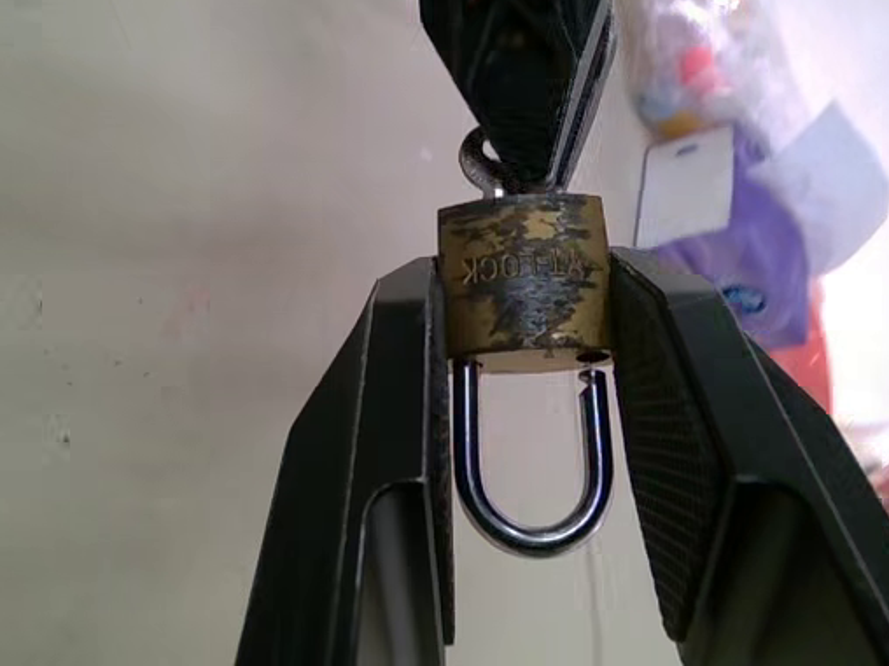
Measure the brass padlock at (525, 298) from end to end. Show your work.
Physical size ~ 2.4 cm
Opposite edges: (521, 194), (528, 371)
Size in the image = sqrt((528 - 521)**2 + (371 - 194)**2) = 177 px
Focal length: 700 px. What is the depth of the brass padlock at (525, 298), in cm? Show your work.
Depth = focal length * physical size / size in the image = 700 * 2.4 / 177 = 9.5 cm
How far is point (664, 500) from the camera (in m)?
0.070
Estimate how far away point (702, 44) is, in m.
0.399
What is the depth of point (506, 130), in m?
0.104
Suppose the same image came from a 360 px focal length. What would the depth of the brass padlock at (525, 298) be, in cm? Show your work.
Depth = focal length * physical size / size in the image = 360 * 2.4 / 177 = 4.9 cm
